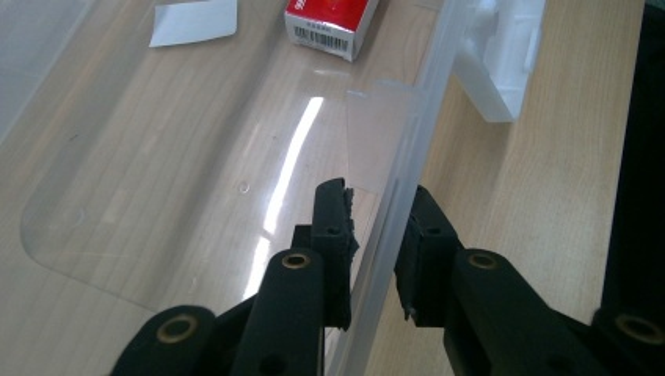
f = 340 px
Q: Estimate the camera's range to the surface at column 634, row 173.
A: 6.8 inches
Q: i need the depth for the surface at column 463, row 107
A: 7.2 inches
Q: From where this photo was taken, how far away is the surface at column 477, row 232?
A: 6.5 inches
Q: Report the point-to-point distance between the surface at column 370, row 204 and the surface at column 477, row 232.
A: 2.1 inches
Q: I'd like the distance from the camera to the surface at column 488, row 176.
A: 6.8 inches
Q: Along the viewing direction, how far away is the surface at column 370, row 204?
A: 6.7 inches
